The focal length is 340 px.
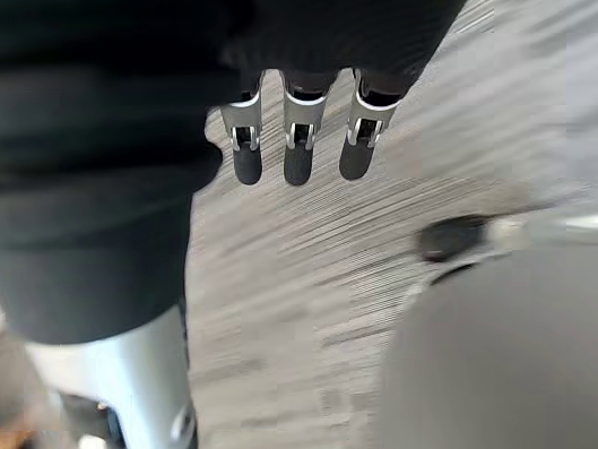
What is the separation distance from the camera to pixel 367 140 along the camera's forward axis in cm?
16.3

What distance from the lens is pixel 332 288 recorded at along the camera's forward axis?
24.25 inches

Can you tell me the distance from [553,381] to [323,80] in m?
0.178

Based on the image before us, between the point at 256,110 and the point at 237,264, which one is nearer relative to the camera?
the point at 256,110

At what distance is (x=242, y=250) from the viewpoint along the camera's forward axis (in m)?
0.687

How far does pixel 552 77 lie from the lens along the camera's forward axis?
50.4 centimetres

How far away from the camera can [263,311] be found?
66.8 centimetres

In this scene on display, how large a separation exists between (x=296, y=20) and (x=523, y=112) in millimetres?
561

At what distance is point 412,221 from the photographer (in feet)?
1.870

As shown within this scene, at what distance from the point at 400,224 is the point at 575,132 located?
0.819ft

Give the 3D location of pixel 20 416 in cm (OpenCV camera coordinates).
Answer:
(-89.3, 61.8, 98.3)

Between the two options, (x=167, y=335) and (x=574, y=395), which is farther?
(x=574, y=395)

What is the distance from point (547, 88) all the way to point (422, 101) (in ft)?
0.518

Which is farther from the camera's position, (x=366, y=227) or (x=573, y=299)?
(x=366, y=227)

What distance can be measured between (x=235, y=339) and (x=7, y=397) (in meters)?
0.951

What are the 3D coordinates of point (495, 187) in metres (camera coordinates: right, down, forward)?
(0.284, -0.053, 0.529)

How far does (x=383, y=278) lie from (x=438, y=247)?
9.8cm

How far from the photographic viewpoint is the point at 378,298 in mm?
588

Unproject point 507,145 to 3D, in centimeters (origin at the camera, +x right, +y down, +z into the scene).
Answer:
(29.4, -11.1, 52.4)

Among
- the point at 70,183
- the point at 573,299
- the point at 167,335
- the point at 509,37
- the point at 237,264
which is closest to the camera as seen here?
the point at 70,183

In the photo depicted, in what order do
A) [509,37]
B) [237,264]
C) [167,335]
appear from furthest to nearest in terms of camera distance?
[237,264]
[509,37]
[167,335]

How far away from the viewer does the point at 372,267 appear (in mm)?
592

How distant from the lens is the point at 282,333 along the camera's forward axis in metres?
0.654
